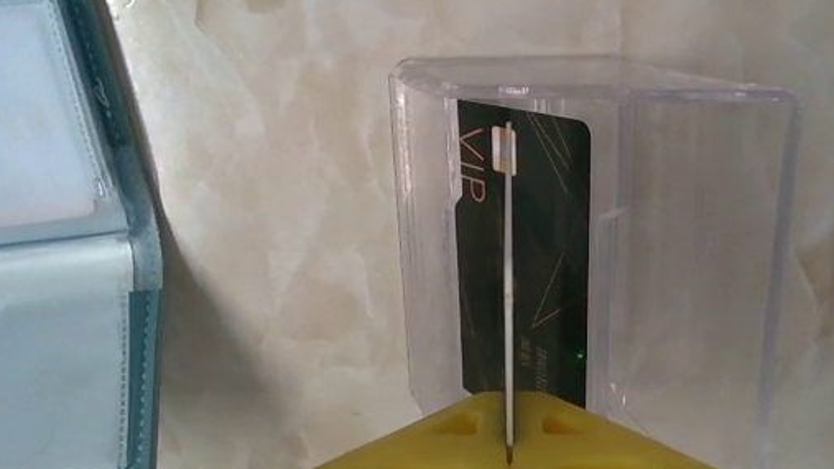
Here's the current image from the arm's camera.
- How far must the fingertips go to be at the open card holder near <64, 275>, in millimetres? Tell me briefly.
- Around 148 mm, I'd say.
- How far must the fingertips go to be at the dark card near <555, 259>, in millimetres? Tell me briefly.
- Around 49 mm, I'd say.
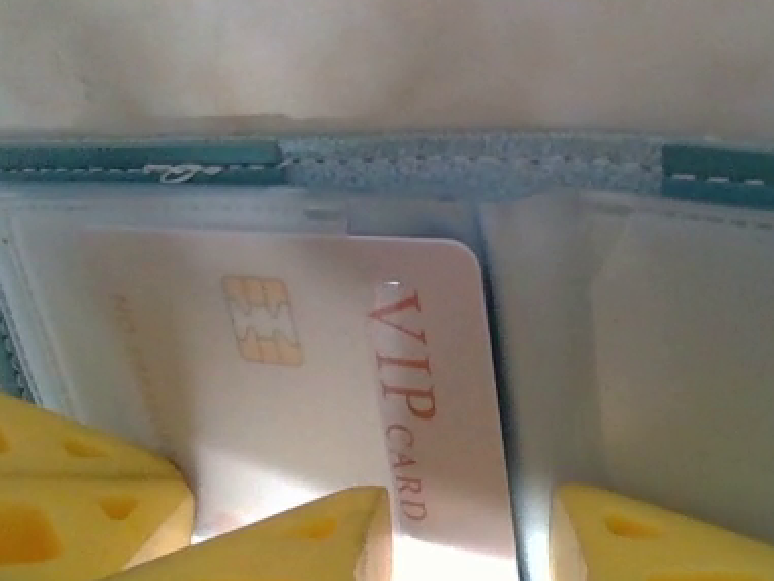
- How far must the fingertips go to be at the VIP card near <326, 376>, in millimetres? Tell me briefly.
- Around 24 mm, I'd say.
